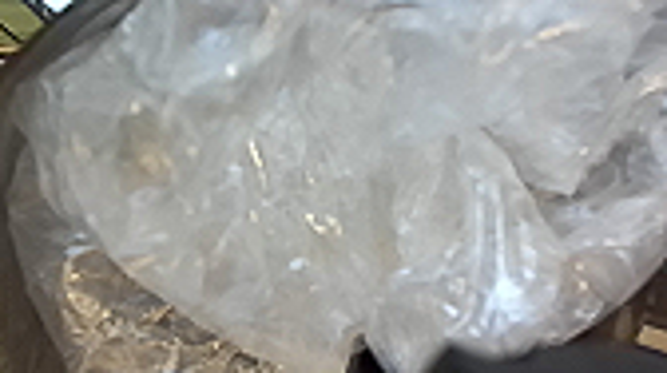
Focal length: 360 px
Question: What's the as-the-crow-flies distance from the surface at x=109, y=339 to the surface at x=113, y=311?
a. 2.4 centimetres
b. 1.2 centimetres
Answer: b

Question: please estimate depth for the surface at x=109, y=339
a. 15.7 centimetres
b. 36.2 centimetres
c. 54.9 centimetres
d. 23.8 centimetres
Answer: a

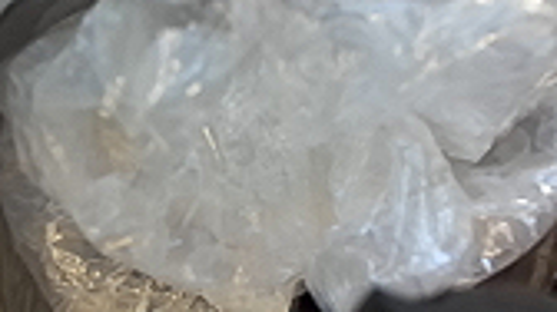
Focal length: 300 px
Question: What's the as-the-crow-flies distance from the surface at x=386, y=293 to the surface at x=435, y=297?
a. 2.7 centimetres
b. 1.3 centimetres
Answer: b

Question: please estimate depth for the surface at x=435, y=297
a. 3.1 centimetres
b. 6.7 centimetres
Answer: b

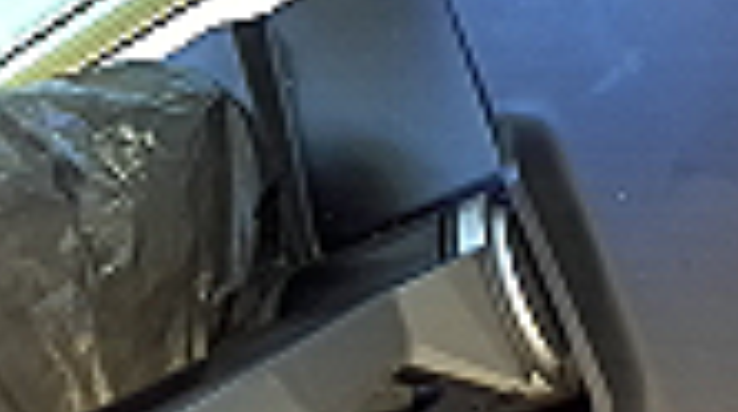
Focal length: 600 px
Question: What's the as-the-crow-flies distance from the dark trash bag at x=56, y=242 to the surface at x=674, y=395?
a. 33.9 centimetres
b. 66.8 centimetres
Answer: a

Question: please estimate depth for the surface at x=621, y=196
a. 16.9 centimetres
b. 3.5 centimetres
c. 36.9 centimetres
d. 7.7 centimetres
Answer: c

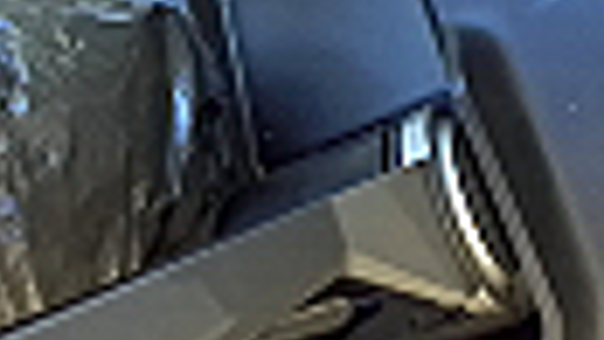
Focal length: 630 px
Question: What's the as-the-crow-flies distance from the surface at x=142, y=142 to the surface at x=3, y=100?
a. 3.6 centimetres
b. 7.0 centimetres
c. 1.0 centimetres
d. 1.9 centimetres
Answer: b

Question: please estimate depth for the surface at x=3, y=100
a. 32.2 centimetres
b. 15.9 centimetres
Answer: a

